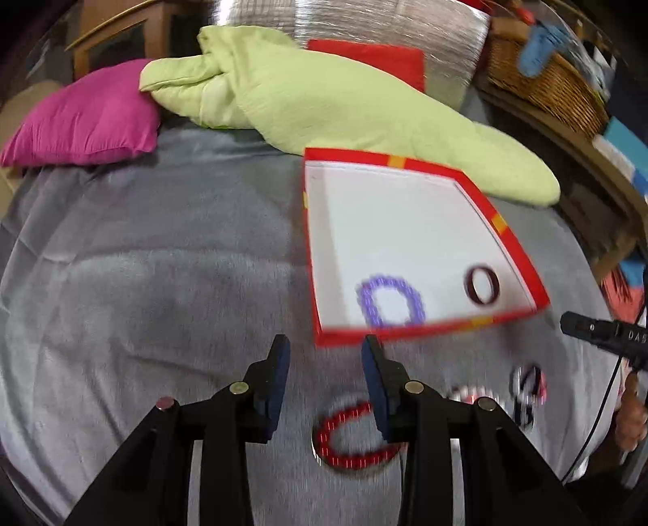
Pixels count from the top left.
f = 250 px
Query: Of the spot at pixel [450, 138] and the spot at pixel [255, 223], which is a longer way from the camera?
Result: Probably the spot at pixel [450, 138].
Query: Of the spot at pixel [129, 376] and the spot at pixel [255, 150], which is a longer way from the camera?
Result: Probably the spot at pixel [255, 150].
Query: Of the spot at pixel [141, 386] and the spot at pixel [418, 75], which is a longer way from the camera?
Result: Probably the spot at pixel [418, 75].
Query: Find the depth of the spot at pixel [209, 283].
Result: Somewhere near 7.8 in.
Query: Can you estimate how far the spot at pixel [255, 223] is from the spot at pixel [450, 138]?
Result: My estimate is 13.7 in.
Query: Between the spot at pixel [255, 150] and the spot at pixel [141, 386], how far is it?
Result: Estimated: 14.5 in.
